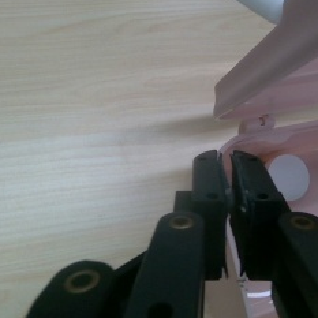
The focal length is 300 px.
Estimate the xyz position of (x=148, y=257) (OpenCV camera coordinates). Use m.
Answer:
(-0.002, 0.021, 0.063)

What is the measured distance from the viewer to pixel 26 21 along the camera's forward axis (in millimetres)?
303

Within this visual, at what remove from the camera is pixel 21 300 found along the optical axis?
0.258 meters

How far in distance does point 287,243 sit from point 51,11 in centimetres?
32.4

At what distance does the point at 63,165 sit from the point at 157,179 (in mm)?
86

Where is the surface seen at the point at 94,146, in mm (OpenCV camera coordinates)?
(-59, -12, 288)

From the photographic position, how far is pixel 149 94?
304mm

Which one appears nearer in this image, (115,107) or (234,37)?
(115,107)

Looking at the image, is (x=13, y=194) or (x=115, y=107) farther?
(x=115, y=107)

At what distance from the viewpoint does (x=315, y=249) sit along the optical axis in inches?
2.38

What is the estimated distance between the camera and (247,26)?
1.091 ft

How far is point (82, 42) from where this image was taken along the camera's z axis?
0.306 metres

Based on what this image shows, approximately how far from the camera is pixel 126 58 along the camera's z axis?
308 millimetres

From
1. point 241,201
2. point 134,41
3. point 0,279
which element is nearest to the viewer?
point 241,201

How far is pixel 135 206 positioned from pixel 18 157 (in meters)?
0.112

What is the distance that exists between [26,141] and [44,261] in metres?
0.106

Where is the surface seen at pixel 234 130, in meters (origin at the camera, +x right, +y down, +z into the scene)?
(0.080, -0.031, 0.308)

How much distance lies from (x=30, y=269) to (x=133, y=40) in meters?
0.236

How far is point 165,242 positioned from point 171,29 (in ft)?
0.983

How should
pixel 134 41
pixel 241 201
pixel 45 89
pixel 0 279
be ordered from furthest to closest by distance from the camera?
pixel 134 41 > pixel 45 89 > pixel 0 279 > pixel 241 201

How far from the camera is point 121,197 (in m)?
0.282

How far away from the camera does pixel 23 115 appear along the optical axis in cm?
28.6
